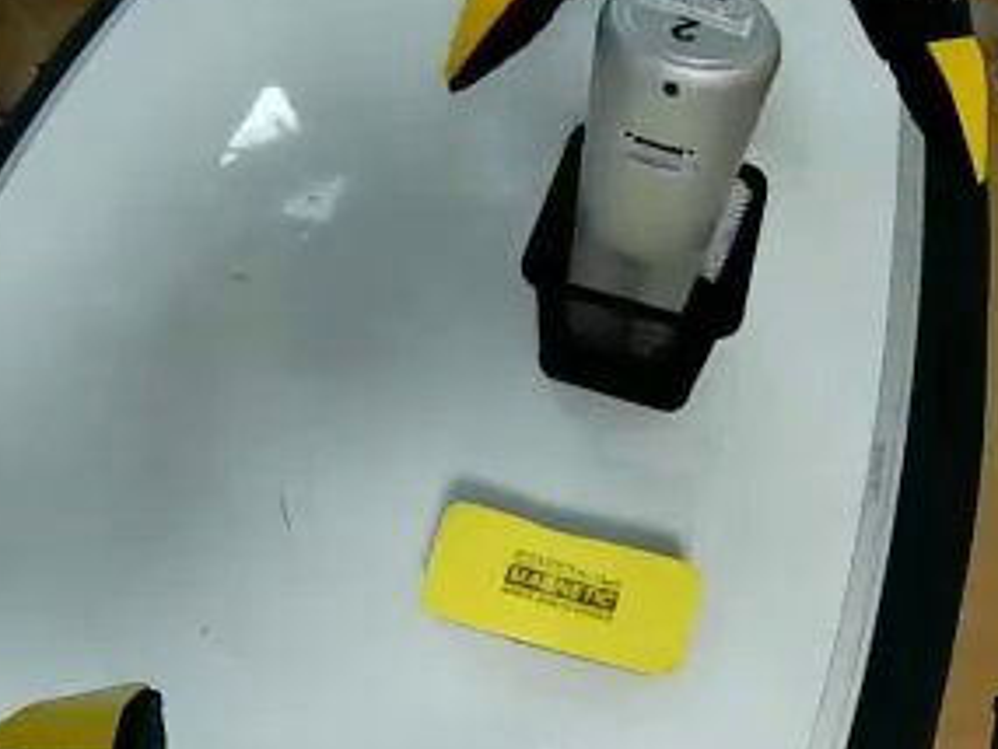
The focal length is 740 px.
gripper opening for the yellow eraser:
47 millimetres.
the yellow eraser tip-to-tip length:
108 millimetres.
